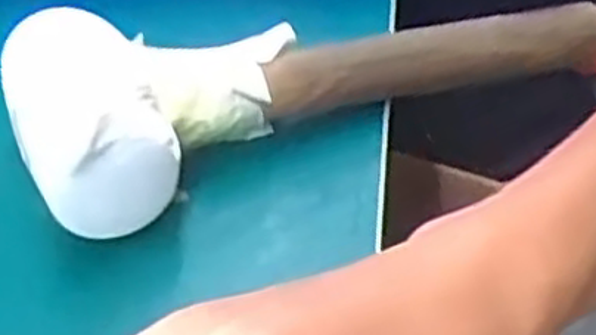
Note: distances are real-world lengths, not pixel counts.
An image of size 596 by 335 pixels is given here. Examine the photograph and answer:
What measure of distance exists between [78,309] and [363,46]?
174 mm

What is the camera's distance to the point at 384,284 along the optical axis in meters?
0.26

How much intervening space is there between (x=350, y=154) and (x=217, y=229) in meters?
0.07

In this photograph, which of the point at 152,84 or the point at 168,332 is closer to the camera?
the point at 168,332

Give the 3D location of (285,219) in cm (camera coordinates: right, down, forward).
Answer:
(-0.5, 2.2, 41.8)

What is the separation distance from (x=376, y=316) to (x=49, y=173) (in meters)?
0.18

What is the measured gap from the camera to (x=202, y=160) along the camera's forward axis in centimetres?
43.9

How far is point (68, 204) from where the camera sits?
0.37m

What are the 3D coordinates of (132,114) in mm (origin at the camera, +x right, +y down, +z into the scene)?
(-65, -21, 382)

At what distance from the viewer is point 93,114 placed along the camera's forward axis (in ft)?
1.23

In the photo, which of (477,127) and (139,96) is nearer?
(139,96)

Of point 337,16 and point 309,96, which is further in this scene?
point 337,16

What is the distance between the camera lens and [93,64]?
0.39 meters

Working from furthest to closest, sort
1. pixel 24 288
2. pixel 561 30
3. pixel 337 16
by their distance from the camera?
pixel 337 16 > pixel 561 30 > pixel 24 288

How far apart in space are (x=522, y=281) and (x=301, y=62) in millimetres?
193

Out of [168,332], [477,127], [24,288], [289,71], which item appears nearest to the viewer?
[168,332]

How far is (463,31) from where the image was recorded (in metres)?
0.47

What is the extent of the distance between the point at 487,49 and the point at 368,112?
2.54 inches

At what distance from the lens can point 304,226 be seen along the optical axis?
414mm

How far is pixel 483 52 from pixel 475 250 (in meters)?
0.21

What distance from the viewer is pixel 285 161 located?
0.45 meters

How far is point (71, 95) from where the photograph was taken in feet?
1.26

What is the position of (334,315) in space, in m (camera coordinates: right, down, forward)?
(0.009, 0.036, 0.239)
